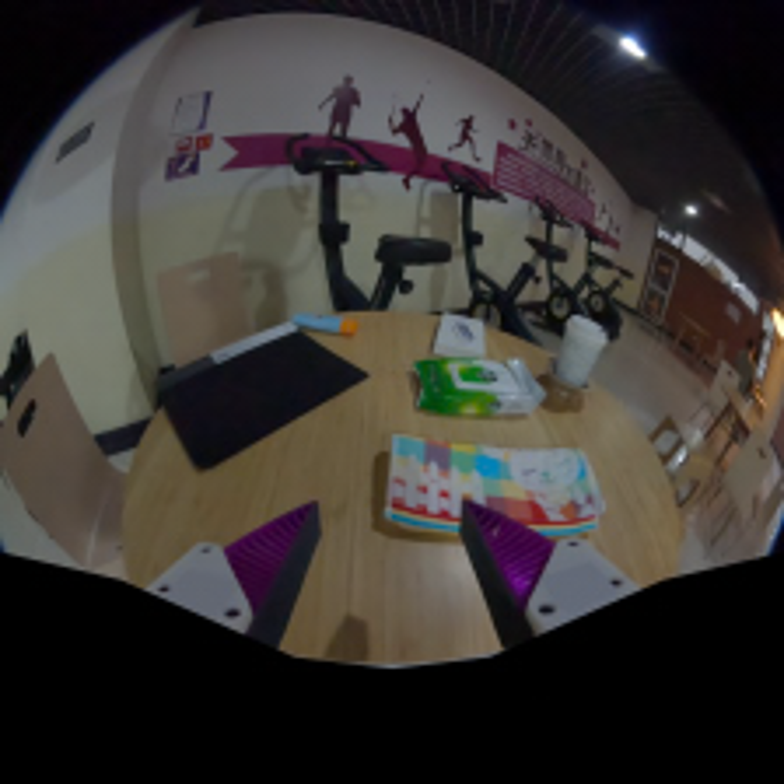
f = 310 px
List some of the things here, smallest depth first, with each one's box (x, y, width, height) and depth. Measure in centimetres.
colorful checkered tissue pack: [385, 434, 221, 102], 34.0 cm
black mat: [164, 332, 204, 137], 39.4 cm
green wet wipes pack: [413, 357, 133, 59], 47.6 cm
white paper cup: [556, 315, 53, 73], 47.9 cm
black exercise bike: [287, 133, 165, 179], 98.6 cm
wooden chair: [158, 252, 94, 116], 103.8 cm
black exercise bike: [518, 196, 70, 136], 291.6 cm
black exercise bike: [574, 220, 60, 120], 354.8 cm

